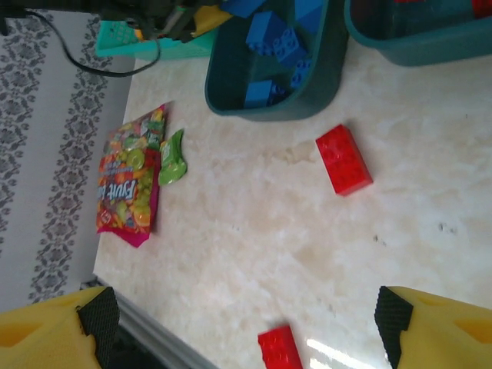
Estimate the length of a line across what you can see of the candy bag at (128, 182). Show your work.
True size ≈ 22.5 cm
Endpoints: (123, 239), (135, 120)
Size in the image = √((135 - 123)² + (239 - 120)²) = 120 px
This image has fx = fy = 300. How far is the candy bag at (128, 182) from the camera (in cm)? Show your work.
Depth = focal length × true size / size in the image = 300 × 22.5 / 120 = 56.2 cm
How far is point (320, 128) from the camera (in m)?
0.33
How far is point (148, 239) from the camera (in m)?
0.54
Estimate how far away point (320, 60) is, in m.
0.27
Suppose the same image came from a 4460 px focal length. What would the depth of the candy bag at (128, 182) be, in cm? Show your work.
Depth = focal length × true size / size in the image = 4460 × 22.5 / 120 = 836.2 cm
